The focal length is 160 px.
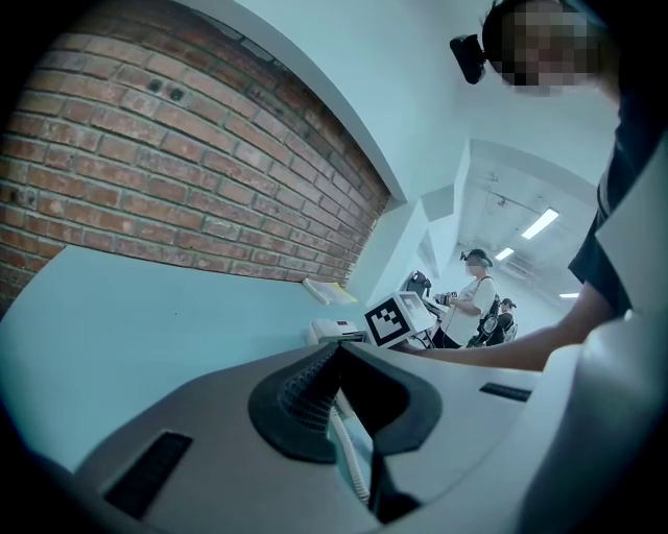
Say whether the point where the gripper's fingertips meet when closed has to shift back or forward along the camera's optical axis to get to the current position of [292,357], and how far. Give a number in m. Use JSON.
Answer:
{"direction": "back", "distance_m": 0.026}

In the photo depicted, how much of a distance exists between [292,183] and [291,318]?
463 millimetres

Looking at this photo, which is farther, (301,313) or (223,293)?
(301,313)

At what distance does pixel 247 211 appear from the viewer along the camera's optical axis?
0.457m

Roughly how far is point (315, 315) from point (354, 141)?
2.466 ft

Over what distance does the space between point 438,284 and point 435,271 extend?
1615 millimetres

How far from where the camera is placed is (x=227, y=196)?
0.394 m

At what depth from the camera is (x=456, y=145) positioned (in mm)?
716

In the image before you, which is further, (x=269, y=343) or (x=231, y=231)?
(x=231, y=231)

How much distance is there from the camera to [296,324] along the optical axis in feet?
1.462

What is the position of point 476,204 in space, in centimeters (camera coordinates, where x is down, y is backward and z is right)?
(-125.7, -260.1, 299.7)

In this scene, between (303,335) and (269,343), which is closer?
(269,343)

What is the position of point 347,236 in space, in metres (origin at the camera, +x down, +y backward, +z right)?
(-0.151, -0.853, 0.061)

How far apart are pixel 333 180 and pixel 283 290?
0.504 m

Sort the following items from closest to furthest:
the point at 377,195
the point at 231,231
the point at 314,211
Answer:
1. the point at 231,231
2. the point at 314,211
3. the point at 377,195

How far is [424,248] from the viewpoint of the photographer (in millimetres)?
2029

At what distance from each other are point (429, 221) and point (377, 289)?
2.386ft

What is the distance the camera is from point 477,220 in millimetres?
3079

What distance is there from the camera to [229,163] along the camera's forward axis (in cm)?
35.5

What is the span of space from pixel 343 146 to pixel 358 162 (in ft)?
0.386

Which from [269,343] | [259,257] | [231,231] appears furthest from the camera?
[259,257]

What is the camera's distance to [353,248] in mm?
946

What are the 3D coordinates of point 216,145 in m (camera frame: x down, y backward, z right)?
(-0.322, -0.308, -0.324)

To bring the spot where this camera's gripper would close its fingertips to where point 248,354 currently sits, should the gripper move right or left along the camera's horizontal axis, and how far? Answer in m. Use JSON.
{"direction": "left", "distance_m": 0.183}

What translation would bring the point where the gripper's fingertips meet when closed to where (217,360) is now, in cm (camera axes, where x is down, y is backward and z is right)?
(11.9, -10.6, -21.8)

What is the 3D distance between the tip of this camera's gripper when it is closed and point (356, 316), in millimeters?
630

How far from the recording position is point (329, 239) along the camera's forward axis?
773 millimetres
